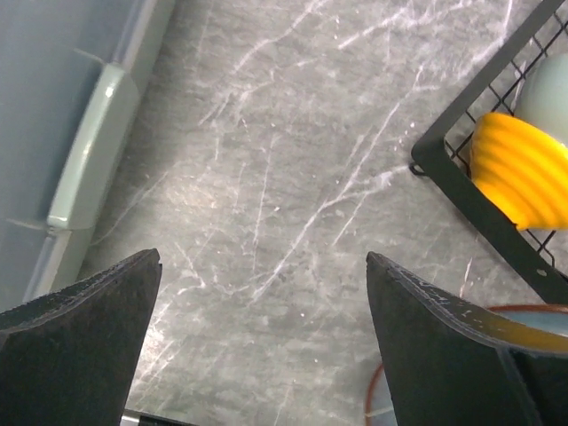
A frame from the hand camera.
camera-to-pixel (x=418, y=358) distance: 9.3 cm
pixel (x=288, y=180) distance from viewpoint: 35.0 cm
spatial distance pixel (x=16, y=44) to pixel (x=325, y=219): 26.5 cm
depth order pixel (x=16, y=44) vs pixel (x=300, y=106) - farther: pixel (x=300, y=106)
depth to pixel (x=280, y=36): 35.2 cm
